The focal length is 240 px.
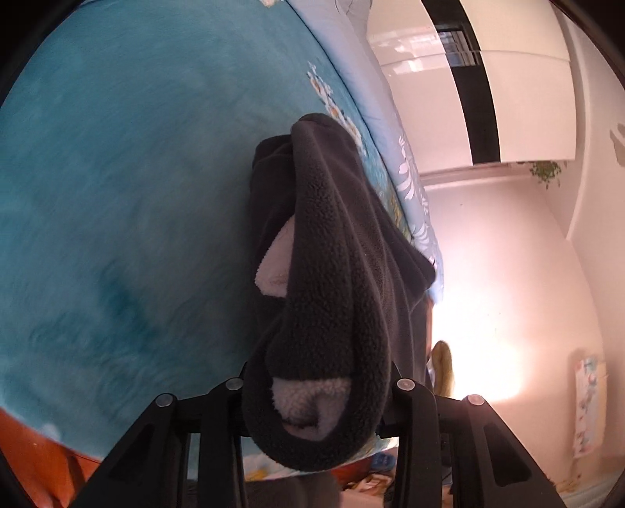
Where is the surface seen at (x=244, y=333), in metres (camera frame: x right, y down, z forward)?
(-0.047, 0.039, 0.151)

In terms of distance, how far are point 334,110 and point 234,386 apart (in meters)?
0.425

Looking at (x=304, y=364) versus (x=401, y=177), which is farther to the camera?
(x=401, y=177)

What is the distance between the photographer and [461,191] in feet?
9.687

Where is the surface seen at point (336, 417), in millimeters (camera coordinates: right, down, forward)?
(6, 43, 63)

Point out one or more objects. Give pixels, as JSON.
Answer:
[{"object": "teal blanket", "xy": [117, 195]}, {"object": "dark fleece garment", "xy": [332, 273]}]

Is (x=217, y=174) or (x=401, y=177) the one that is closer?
(x=217, y=174)

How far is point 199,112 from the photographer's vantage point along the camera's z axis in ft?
0.384

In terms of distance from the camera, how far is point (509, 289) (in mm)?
1882

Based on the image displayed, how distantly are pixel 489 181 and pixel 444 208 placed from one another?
99.7cm

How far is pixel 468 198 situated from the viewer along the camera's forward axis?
2826 millimetres

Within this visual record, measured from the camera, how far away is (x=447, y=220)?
281.3cm

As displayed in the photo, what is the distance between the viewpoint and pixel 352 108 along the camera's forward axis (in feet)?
1.483

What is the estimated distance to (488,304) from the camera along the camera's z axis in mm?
1944

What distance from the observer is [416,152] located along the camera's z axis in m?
1.738

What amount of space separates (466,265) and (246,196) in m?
2.788

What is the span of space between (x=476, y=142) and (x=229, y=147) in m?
2.186

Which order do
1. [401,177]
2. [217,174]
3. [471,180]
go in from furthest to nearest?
[471,180], [401,177], [217,174]
